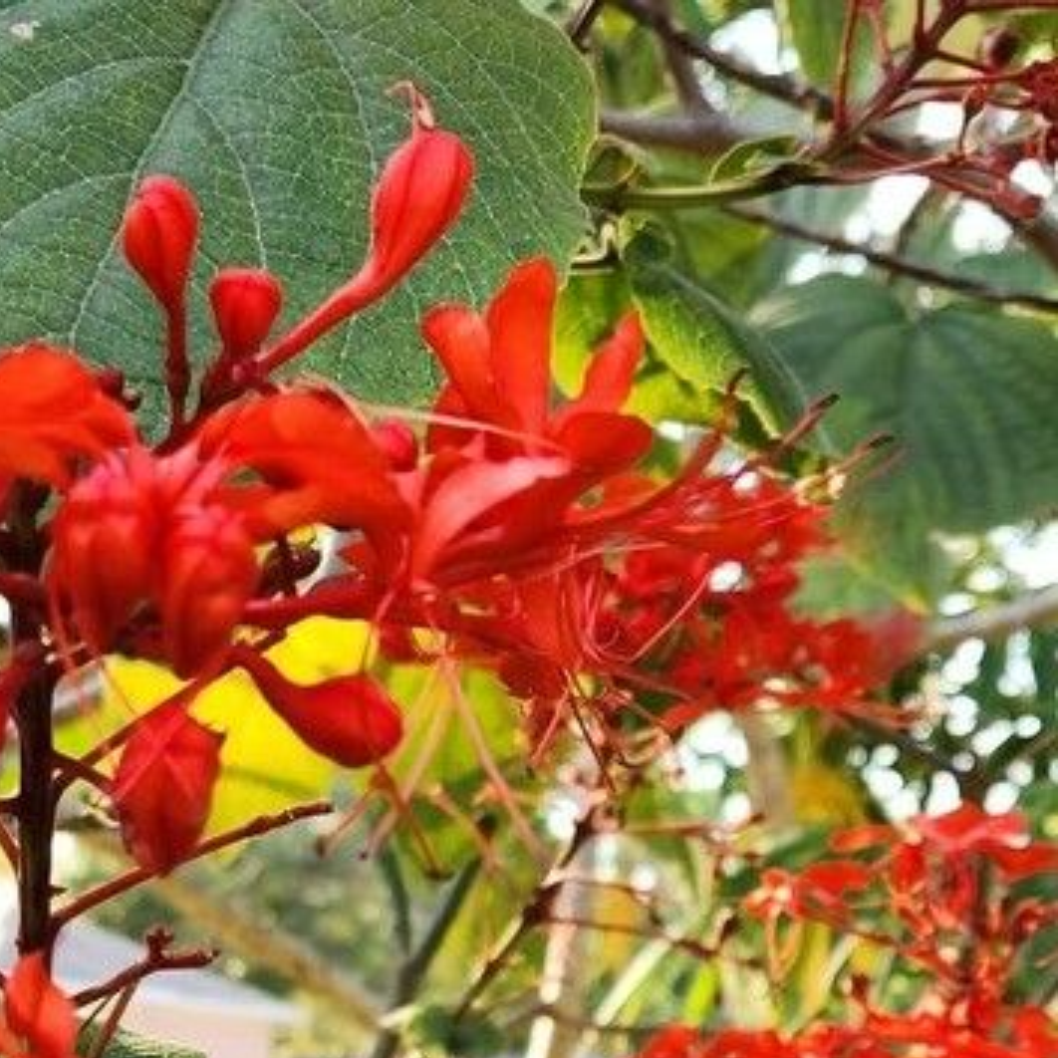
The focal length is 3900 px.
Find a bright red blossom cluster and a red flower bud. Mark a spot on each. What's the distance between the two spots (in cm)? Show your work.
Bright red blossom cluster: pixel (94, 512), depth ≈ 57.8 cm
Red flower bud: pixel (396, 228), depth ≈ 65.9 cm
Offset across the image ≈ 7.5 cm
Depth offset = 65.9 - 57.8 = 8.1 cm
Distance = √(offset across the image² + depth offset²) = √(7.5² + 8.1²) = 11.0 cm
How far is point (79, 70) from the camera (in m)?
0.805
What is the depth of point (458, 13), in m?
0.846
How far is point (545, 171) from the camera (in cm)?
83.3
